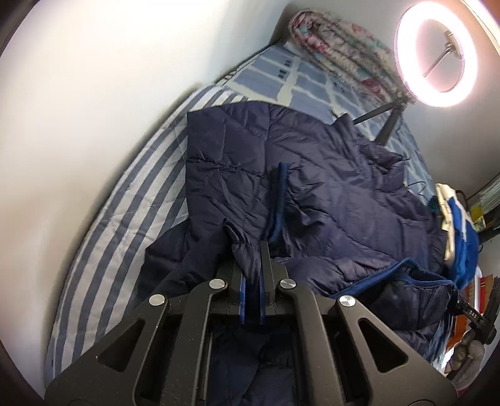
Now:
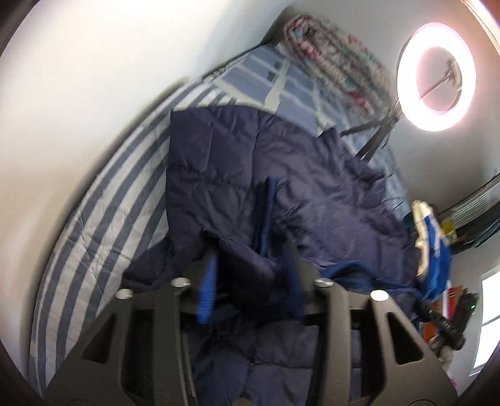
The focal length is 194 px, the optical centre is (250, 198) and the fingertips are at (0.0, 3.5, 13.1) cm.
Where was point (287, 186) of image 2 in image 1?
[299, 170]
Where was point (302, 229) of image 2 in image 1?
[315, 208]
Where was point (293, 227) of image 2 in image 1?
[306, 207]
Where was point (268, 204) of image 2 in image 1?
[281, 187]
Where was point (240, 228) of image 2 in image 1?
[255, 209]
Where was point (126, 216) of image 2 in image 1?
[151, 204]
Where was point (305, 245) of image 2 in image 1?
[321, 222]
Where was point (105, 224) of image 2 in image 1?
[132, 210]
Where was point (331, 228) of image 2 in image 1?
[349, 210]
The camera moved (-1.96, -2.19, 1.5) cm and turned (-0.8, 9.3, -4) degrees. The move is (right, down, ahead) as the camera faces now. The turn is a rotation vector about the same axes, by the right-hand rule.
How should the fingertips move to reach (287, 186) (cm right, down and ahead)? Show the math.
In image 1: (299, 170)
Lens distortion: too large to triangulate
Depth by eye ≈ 23.4 cm
Right of the camera = (x − centre x) × depth ÷ focal length = (287 − 250) × 23.4 ÷ 194 = 4.5 cm
Down from the camera = (y − centre y) × depth ÷ focal length = (186 − 198) × 23.4 ÷ 194 = -1.4 cm
Offset = (right, down, depth) − fingertips = (4.5, -1.4, 23.4) − (0.0, 3.5, 13.1) = (4.5, -4.9, 10.3) cm
Would closing now pinch that exact spot? no
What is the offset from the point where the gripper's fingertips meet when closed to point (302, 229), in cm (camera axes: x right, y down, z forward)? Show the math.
In image 1: (315, 208)
Lens distortion: small
Without the rotation = (315, 208) rotated by (0.8, -9.3, 4) degrees = (281, 208)
Disparity in x = 281 − 302 = -21 px
Pixels from centre = 281 − 250 = 31 px
Depth = (focal length × move right − pixels from centre × move ahead) ÷ disparity = (194 × (-1.96) − 31 × 1.5) ÷ (-21) = (-380.24 − 46.5) ÷ (-21) = -426.74 ÷ (-21) = 20.3 cm
Right of the camera ≈ 5.7 cm
Down from the camera ≈ 3.3 cm
Offset = (right, down, depth) − fingertips = (5.7, 3.3, 20.3) − (0.0, 3.5, 13.1) = (5.7, -0.2, 7.2) cm
Would closing now pinch that exact spot? no
